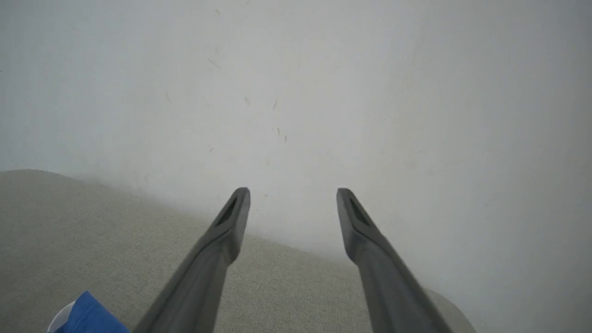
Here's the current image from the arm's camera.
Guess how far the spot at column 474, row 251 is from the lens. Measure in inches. 19.0 in
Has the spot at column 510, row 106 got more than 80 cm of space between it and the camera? no
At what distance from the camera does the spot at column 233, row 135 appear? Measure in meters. 0.518 m
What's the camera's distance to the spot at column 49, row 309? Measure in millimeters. 248 mm
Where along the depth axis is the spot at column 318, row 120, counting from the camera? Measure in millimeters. 459 mm
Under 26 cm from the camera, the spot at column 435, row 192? no
